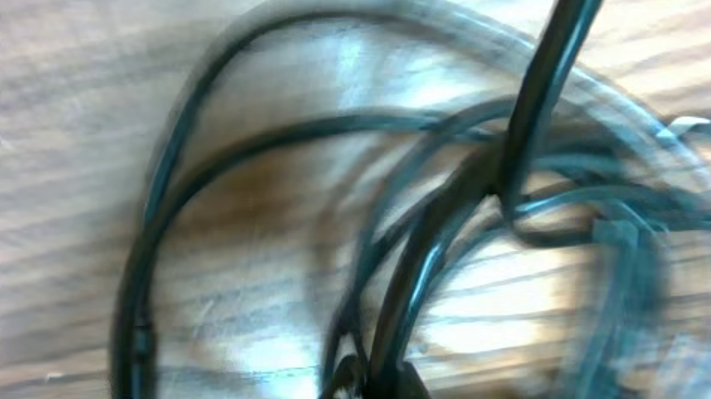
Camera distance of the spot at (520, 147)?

11.8 cm

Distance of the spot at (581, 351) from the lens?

13.8 cm

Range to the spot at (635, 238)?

13.2 cm

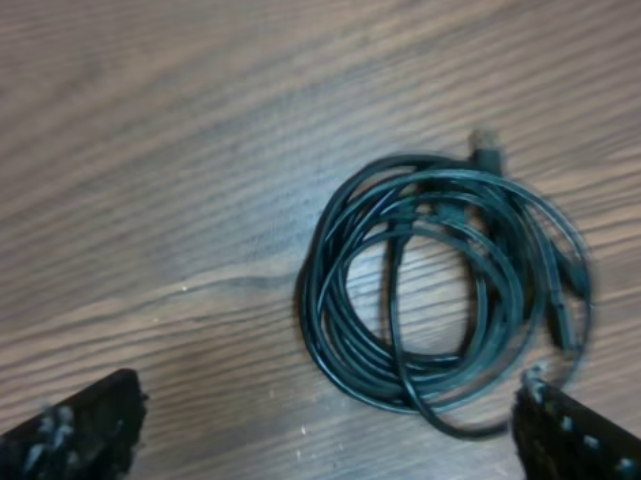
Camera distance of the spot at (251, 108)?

23.0 cm

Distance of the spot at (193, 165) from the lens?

22.4 cm

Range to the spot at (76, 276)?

21.3 cm

